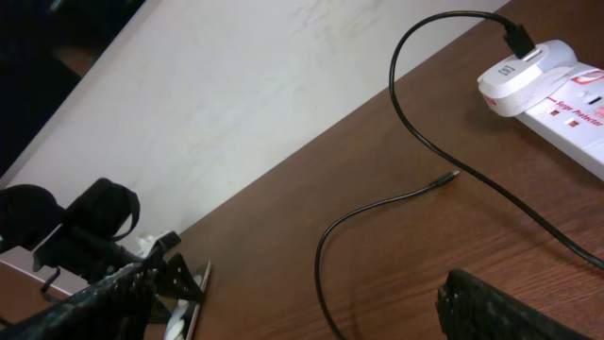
**Let me know the depth of the point at column 579, row 216. [cm] Tell me briefly.**
Looks like 21 centimeters.

**Let me know the depth of the point at column 546, row 118. [cm] Tell me briefly.**
Looks like 26 centimeters.

**Let me know the depth of the point at column 251, row 269. [cm] Tell me briefly.**
Looks like 45 centimeters.

**Let me know the depth of the point at column 171, row 201. [cm] Tell me briefly.**
Looks like 74 centimeters.

**Let me know the depth of the point at column 194, row 99. [cm] Tell me briefly.**
Looks like 60 centimeters.

**Let me know the depth of the point at column 546, row 300. [cm] Tell me briefly.**
Looks like 19 centimeters.

**Checking: how far is the point at column 73, row 196 from my camera right now (cm)? Tell me briefly.**
Estimated at 74 centimeters.

